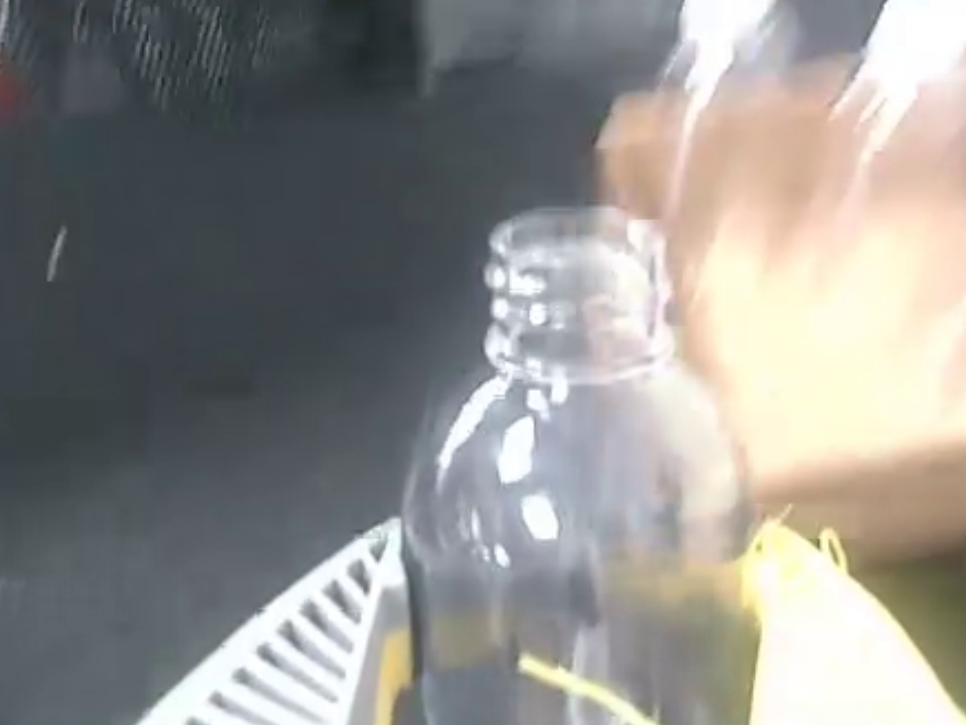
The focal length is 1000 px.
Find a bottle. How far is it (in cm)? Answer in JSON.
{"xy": [579, 524], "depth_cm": 10.6}
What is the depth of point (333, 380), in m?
0.374
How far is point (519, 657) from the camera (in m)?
0.109
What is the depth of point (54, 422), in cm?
37.6
